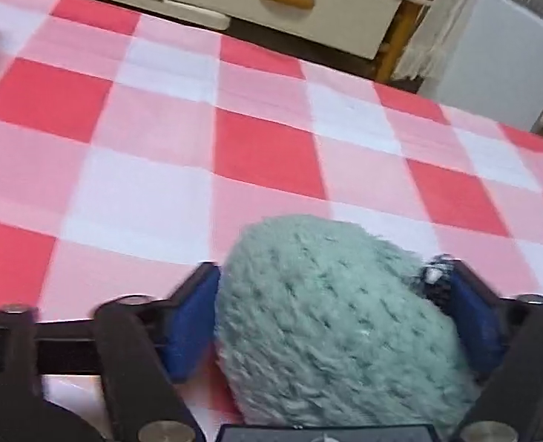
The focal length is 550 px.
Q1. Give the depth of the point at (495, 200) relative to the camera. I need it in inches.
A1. 11.5 inches.

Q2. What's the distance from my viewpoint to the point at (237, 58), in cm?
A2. 31.4 centimetres.

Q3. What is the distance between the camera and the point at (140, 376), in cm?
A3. 7.4 centimetres.

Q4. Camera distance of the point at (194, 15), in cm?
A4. 115.9 centimetres.

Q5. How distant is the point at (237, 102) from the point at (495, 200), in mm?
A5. 153 millimetres.

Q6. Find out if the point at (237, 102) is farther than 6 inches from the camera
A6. Yes.

